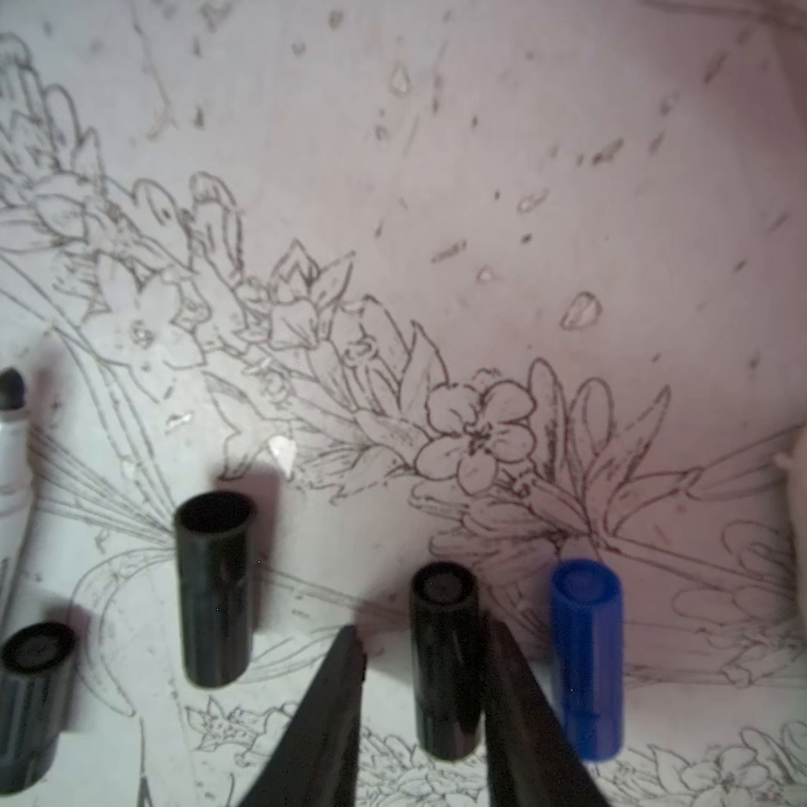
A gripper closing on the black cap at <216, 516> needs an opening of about 1.2 cm.
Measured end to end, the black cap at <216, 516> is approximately 3.5 cm.
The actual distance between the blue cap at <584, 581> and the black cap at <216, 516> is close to 6.9 cm.
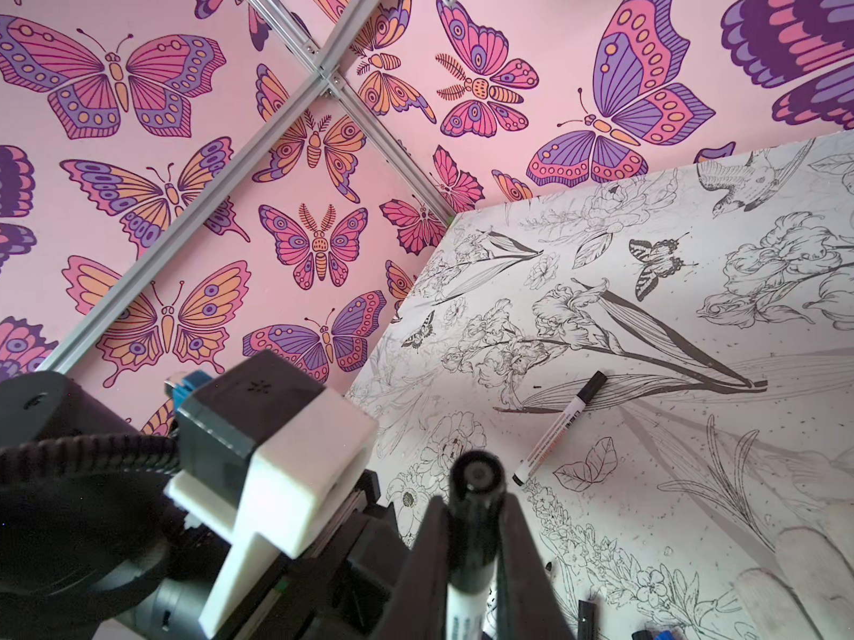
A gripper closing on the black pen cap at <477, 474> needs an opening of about 1.1 cm.
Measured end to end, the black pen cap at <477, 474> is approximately 3.4 cm.
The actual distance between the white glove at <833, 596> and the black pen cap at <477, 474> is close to 26.7 cm.
